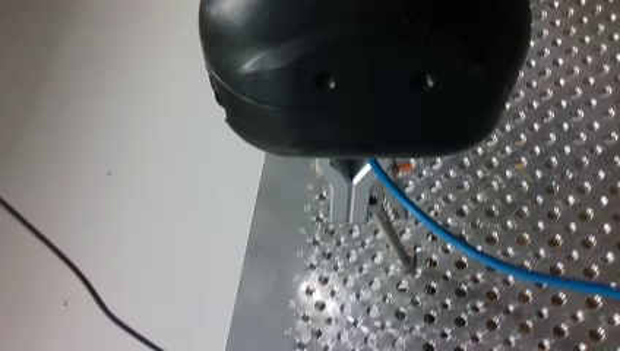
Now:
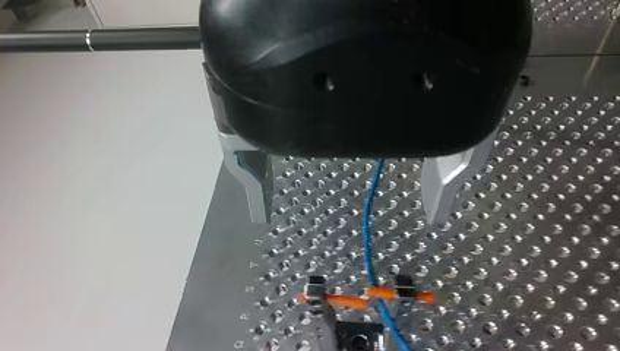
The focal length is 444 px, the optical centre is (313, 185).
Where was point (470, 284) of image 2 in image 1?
[509, 149]
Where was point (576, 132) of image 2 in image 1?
out of view
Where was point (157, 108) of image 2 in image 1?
out of view
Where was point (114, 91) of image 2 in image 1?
out of view
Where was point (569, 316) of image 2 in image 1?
[603, 173]
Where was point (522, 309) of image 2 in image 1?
[557, 169]
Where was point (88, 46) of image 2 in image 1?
out of view
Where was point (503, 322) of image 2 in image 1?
[537, 181]
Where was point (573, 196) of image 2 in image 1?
out of view
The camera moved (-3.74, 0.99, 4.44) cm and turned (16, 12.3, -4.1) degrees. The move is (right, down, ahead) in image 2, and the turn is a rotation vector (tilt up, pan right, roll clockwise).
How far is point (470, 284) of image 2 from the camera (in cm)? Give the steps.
In image 1: (509, 149)
Lens distortion: small
With the camera's turn undone = (509, 149) rotated by (-16, -12.3, 4.1) degrees = (403, 283)
Disparity in x = 403 - 470 = -67 px
Pixels from centre = 403 - 313 = 90 px
Depth = (focal length * move right - pixels from centre * move ahead) / disparity = (444 * (-3.74) - 90 * 4.44) / (-67) = (-1660.56 - 399.6) / (-67) = -2060.16 / (-67) = 30.7 cm
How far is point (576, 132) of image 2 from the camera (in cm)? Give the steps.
In image 1: out of view, so can't triangulate
Depth by eye ≈ 39.4 cm
